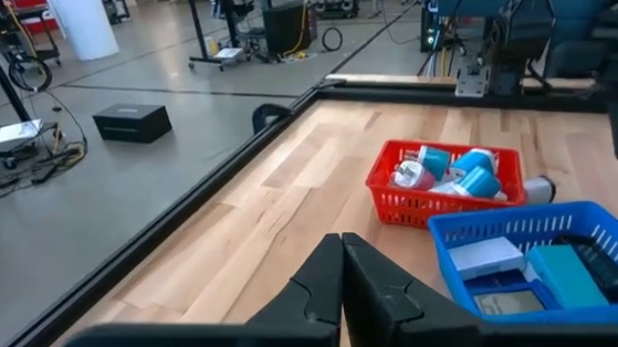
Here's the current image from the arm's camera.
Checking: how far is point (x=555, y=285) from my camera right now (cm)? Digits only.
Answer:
26.2
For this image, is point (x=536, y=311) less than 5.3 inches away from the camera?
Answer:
No
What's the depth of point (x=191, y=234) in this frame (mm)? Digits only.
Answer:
430
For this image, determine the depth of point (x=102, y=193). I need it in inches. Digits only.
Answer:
86.8
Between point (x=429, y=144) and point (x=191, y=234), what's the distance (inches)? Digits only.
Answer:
12.2
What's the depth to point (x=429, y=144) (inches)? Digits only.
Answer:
17.5
